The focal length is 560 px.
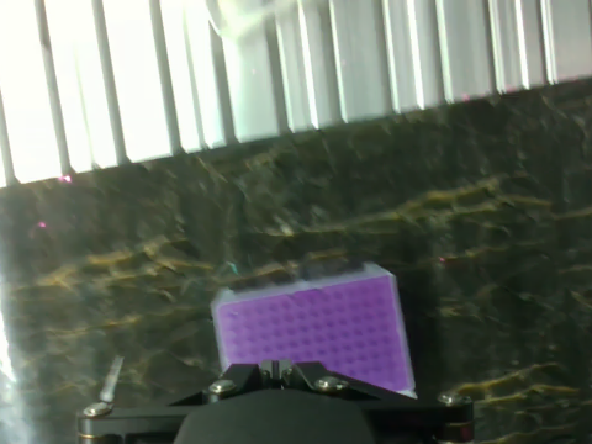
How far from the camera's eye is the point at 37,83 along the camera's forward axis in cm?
31.6

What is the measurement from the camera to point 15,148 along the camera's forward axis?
31.8 centimetres

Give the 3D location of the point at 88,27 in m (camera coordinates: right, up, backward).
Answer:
(-0.118, 0.110, -0.314)

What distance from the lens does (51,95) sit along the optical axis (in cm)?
31.7

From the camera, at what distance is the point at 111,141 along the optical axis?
0.320 meters

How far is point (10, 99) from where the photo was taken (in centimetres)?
31.6

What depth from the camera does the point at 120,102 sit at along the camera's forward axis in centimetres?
31.8

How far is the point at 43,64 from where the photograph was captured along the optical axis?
1.035 ft

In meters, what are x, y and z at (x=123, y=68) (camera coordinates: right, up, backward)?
(-0.098, 0.088, -0.316)

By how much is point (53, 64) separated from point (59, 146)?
0.046 m

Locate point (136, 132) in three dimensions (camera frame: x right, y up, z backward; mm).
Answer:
(-92, 52, -320)

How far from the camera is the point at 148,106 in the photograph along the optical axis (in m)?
0.318

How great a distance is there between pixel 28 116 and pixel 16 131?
0.44 inches

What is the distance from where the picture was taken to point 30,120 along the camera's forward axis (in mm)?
317
